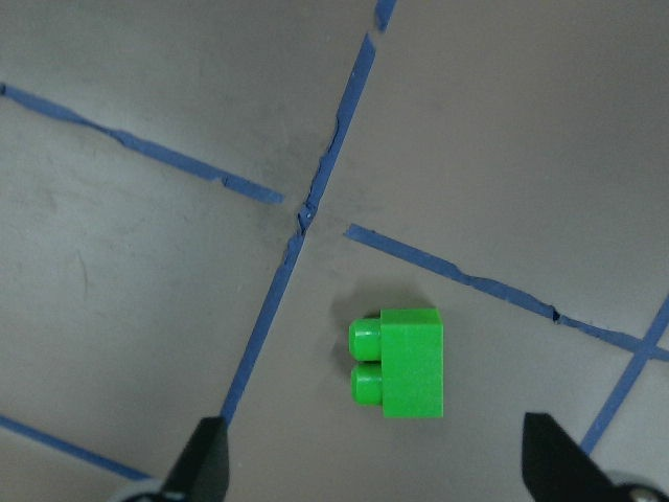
<question>what depth is the green block at (x=404, y=362) at
(A) 6.4 cm
(B) 29.2 cm
(C) 62.4 cm
(D) 13.7 cm</question>
<answer>B</answer>
<question>Along the viewing direction, how far away is point (x=274, y=162)?
(A) 30.5 cm
(B) 8.8 cm
(C) 16.4 cm
(D) 56.9 cm</question>
<answer>A</answer>
<question>Estimate the camera's range to point (x=557, y=238).
(A) 17.9 cm
(B) 30.2 cm
(C) 10.7 cm</question>
<answer>B</answer>
<question>closer one? point (x=198, y=367) / point (x=415, y=347)
(A) point (x=198, y=367)
(B) point (x=415, y=347)</question>
<answer>B</answer>
<question>Point (x=557, y=238) is how far from point (x=274, y=162)?
(A) 26.4 cm
(B) 12.8 cm
(C) 18.4 cm</question>
<answer>C</answer>
<question>Which object, point (x=142, y=428) or point (x=145, y=109), has more distance to the camera?
(A) point (x=145, y=109)
(B) point (x=142, y=428)</question>
<answer>B</answer>
